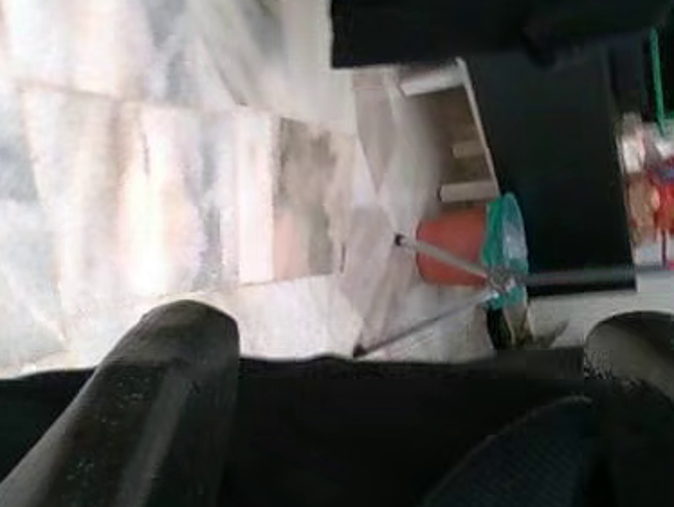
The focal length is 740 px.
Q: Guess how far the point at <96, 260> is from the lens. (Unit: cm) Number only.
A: 93.0
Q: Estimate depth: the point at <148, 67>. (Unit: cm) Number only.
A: 105.5
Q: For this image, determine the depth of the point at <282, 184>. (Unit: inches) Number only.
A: 53.6
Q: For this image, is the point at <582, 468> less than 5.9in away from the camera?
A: Yes
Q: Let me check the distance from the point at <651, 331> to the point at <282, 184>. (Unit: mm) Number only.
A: 1289
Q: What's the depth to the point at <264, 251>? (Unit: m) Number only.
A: 1.287
